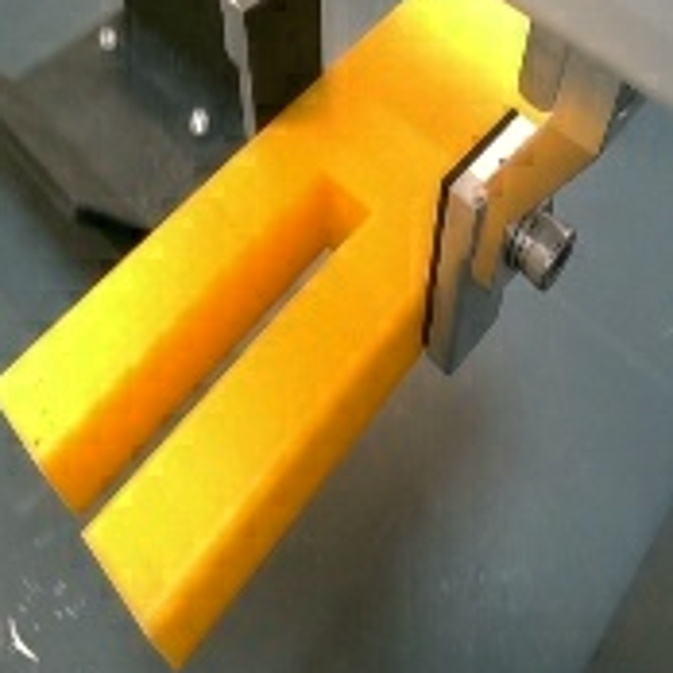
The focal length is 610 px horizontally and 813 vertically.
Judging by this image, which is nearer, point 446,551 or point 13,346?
point 446,551

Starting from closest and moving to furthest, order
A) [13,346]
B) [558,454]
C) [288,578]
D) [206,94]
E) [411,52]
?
1. [411,52]
2. [288,578]
3. [558,454]
4. [13,346]
5. [206,94]

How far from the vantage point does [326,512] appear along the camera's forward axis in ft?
0.680

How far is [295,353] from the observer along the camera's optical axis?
0.402 feet

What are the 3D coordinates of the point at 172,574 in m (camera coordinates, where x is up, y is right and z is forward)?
(-0.031, -0.028, 0.104)

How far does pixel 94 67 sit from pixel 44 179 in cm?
10.2

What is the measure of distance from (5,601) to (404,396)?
146mm

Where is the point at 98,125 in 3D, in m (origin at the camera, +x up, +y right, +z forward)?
(0.076, -0.115, 0.291)

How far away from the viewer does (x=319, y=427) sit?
0.388ft

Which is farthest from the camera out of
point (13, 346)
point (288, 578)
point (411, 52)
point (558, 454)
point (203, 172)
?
point (203, 172)

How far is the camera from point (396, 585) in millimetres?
196

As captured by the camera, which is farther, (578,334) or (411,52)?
(578,334)

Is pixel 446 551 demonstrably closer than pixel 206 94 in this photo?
Yes

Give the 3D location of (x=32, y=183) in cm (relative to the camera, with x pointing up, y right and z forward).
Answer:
(5.4, -14.3, 28.4)

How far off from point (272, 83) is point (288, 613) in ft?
0.397

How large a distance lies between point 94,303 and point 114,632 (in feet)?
0.320

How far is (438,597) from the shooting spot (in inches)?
7.62

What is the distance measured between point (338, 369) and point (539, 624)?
0.372 feet

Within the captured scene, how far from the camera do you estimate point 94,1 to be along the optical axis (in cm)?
35.4

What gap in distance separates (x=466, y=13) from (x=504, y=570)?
13.0 cm

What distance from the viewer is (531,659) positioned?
18.5 cm

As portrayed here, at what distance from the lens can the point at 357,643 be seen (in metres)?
0.187

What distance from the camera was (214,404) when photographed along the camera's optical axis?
0.387 feet
